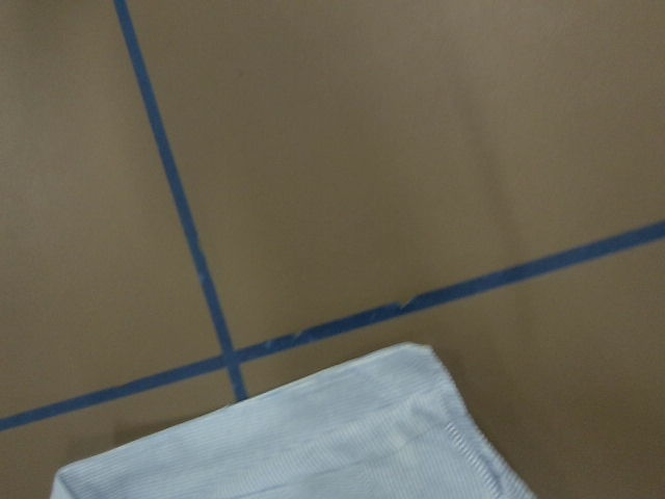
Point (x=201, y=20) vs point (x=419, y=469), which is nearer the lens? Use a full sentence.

Of point (x=201, y=20) and point (x=419, y=469), the lower depth value goes to point (x=419, y=469).

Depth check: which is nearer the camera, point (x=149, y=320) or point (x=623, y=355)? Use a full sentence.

Of the two, point (x=149, y=320) and point (x=623, y=355), the one nearest the camera is point (x=623, y=355).

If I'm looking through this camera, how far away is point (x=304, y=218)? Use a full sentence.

Point (x=304, y=218) is at a depth of 332 mm.

